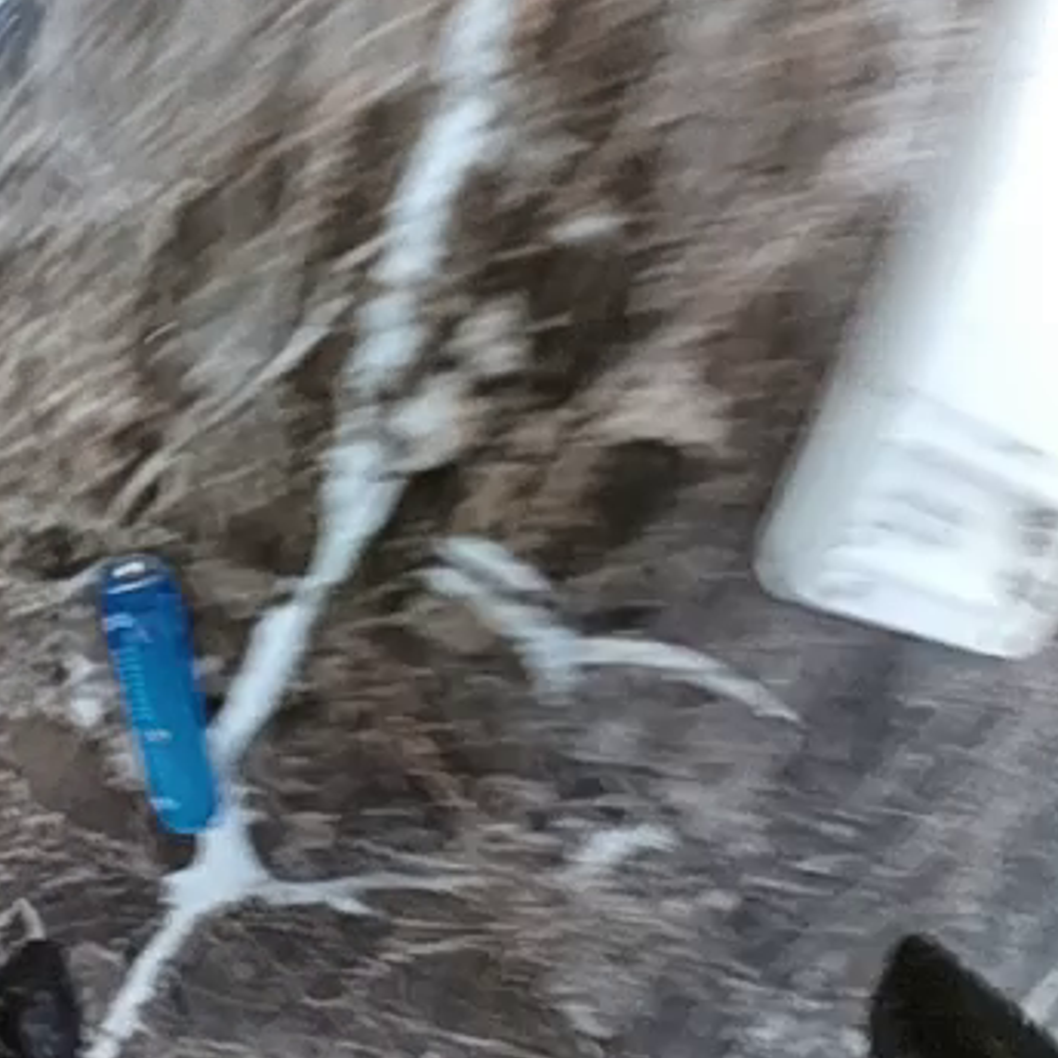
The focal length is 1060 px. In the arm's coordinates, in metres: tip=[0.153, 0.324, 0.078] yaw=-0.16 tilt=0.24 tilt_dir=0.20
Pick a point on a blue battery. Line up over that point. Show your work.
Blue battery: pixel (143, 610)
Going straight down, the gripper lands at: (378, 671)
Offset right in the picture ≈ -0.032 m
Offset up in the picture ≈ 0.016 m
Picture right, in the arm's axes = (cos(yaw), sin(yaw)) = (cos(-0.16), sin(-0.16)) = (0.987, -0.159)
Picture up, in the arm's axes = (-sin(yaw), cos(yaw)) = (0.159, 0.987)
Move = offset right · picture right + offset up · picture up = -0.032 · (0.987, -0.159) + 0.016 · (0.159, 0.987) = (-0.029, 0.021) m
Target = tip + move = (0.153, 0.324) + (-0.029, 0.021) = (0.124, 0.345) m
Length of the move = √((-0.029)² + 0.021²) = 0.036 m
Lined up before moving (within 0.02 m)? 0.036 ≥ 0.02, so no
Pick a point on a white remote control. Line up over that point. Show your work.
White remote control: pixel (1025, 349)
Going straight down, the gripper lands at: (378, 671)
Offset right in the picture ≈ 0.092 m
Offset up in the picture ≈ 0.049 m
Picture right, in the arm's axes = (cos(yaw), sin(yaw)) = (cos(-0.16), sin(-0.16)) = (0.987, -0.159)
Picture up, in the arm's axes = (-sin(yaw), cos(yaw)) = (0.159, 0.987)
Move = offset right · picture right + offset up · picture up = 0.092 · (0.987, -0.159) + 0.049 · (0.159, 0.987) = (0.099, 0.034) m
Target = tip + move = (0.153, 0.324) + (0.099, 0.034) = (0.252, 0.358) m
Length of the move = √(0.099² + 0.034²) = 0.105 m
Lined up before moving (within 0.02 m)? 0.105 ≥ 0.02, so no
